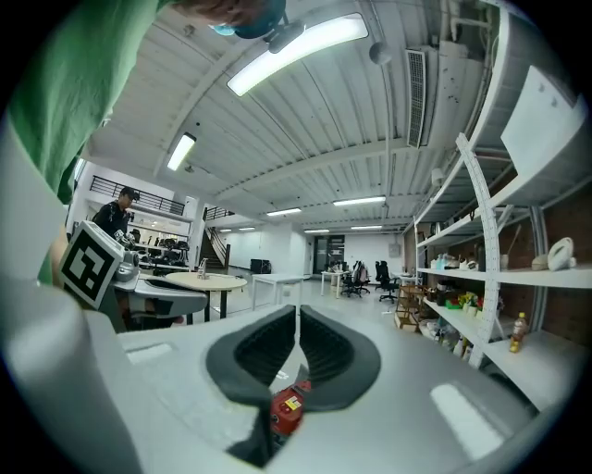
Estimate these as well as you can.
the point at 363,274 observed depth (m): 4.09
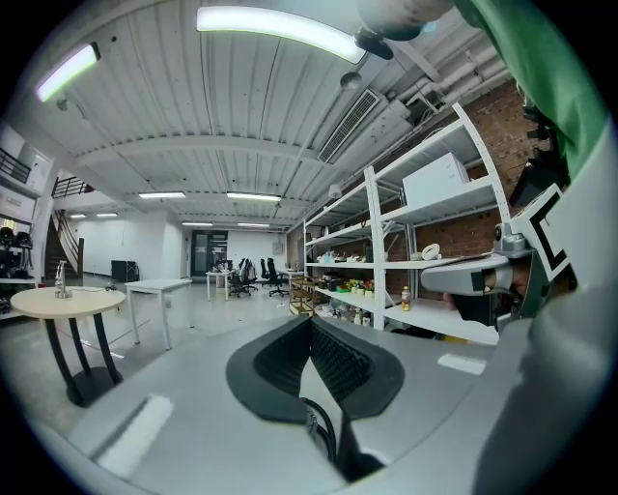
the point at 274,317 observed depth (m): 2.54
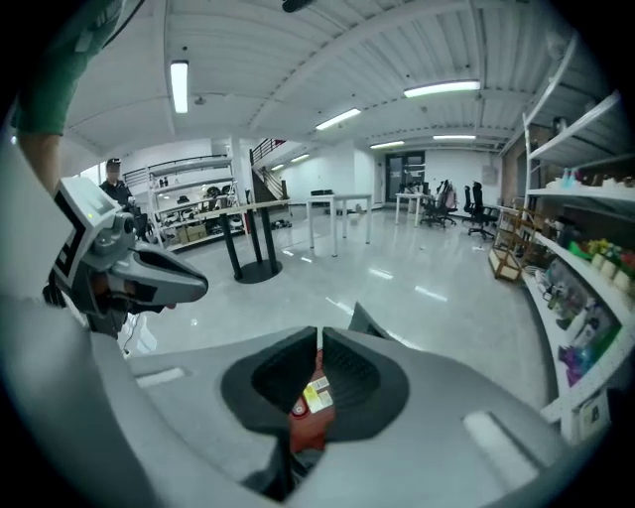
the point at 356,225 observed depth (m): 3.49
